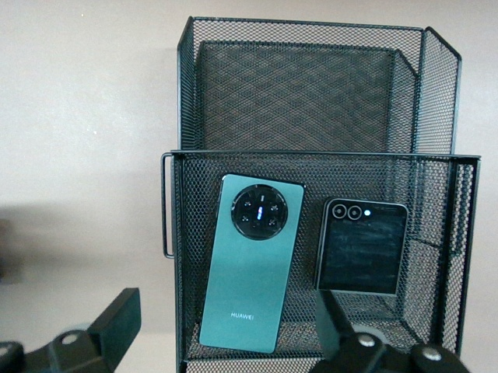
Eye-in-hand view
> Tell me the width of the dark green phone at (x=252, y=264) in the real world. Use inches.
approx. 2.7 inches
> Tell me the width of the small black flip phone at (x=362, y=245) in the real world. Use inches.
approx. 2.9 inches
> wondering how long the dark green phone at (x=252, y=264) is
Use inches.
approx. 6.0 inches
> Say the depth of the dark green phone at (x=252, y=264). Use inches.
approx. 10.2 inches
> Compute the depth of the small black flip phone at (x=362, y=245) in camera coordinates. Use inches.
approx. 10.2 inches
